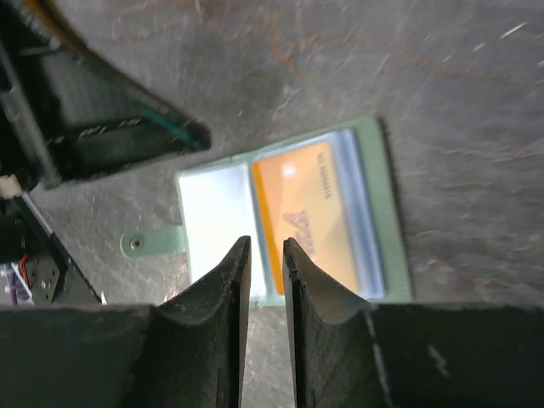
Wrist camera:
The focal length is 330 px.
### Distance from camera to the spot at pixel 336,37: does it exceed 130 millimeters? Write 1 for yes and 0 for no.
1

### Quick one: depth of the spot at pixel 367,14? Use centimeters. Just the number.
17.4

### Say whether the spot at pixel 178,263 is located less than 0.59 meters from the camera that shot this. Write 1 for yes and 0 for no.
1

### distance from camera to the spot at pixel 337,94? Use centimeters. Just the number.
18.7

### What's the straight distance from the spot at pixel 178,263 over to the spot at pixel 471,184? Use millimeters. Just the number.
217

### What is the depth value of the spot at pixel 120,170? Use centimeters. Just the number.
17.5

